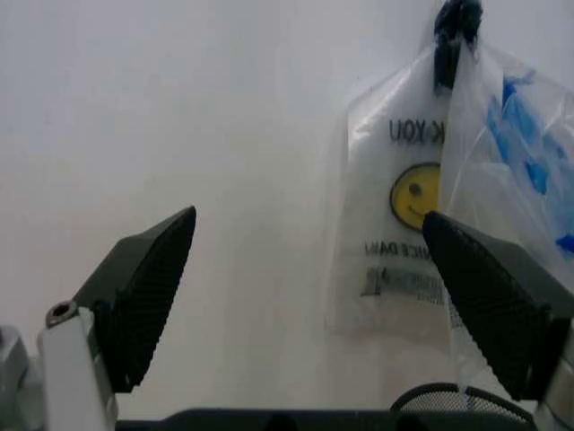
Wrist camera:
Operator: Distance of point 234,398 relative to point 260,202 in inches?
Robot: 12.2 inches
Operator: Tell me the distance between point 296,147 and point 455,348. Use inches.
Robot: 16.0 inches
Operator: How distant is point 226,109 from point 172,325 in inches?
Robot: 12.2 inches
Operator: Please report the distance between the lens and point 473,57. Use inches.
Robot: 16.6 inches
